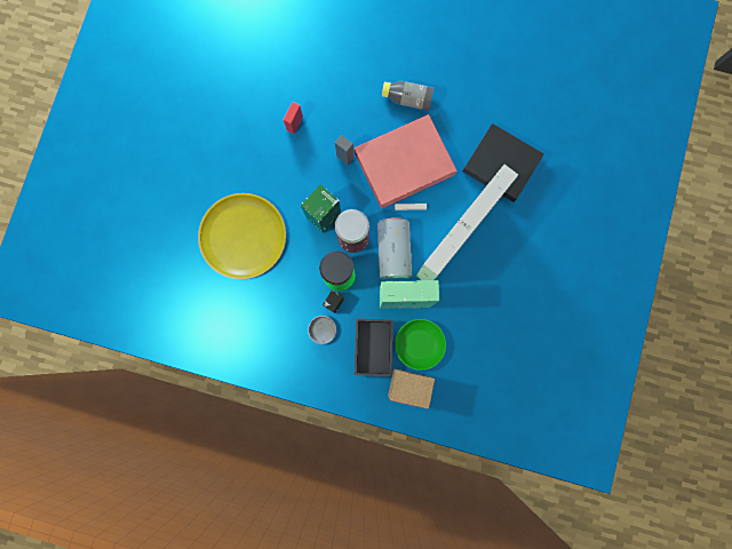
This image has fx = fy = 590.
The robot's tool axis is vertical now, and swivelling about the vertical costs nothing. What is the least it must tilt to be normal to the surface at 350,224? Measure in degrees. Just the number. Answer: 0
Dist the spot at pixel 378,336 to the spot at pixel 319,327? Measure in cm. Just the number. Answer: 12.3
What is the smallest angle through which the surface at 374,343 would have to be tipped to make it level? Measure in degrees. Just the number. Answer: 0
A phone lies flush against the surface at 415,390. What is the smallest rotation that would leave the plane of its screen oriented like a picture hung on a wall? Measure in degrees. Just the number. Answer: 90
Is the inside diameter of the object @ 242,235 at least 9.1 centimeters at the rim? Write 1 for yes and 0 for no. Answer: 1
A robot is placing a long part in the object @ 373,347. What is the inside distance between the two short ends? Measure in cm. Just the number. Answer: 10.3
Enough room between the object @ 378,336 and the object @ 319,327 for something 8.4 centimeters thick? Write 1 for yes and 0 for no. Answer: 0
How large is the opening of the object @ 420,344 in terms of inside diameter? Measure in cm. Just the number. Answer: 9.9
